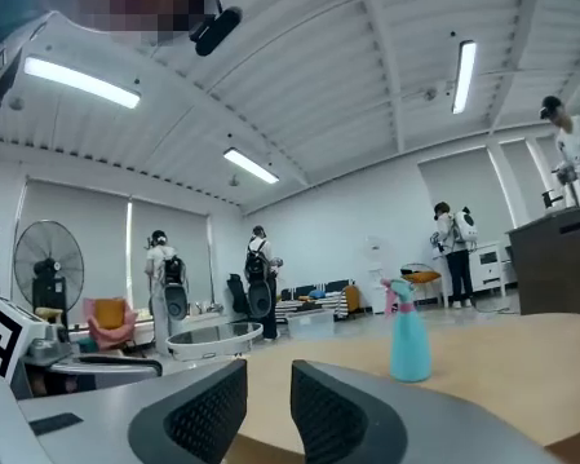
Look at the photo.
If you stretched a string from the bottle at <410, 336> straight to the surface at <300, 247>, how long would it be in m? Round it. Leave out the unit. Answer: 3.8
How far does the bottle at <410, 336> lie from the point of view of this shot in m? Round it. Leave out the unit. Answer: 0.3
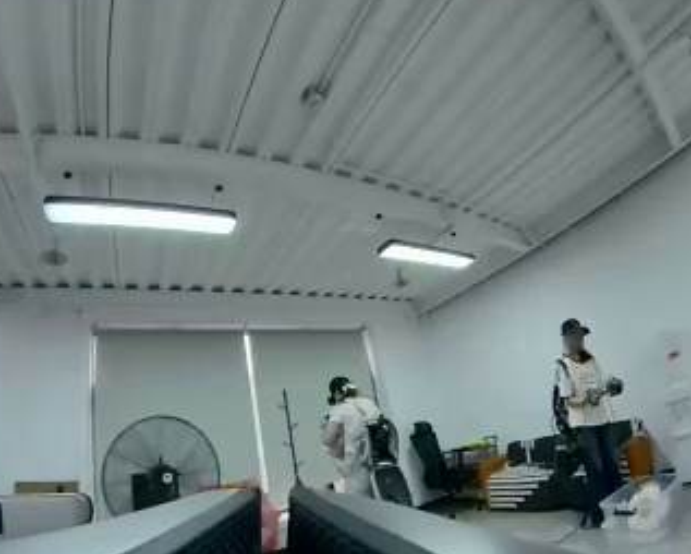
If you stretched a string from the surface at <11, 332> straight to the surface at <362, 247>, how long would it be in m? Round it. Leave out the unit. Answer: 3.6
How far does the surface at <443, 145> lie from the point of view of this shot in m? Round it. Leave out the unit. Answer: 2.3
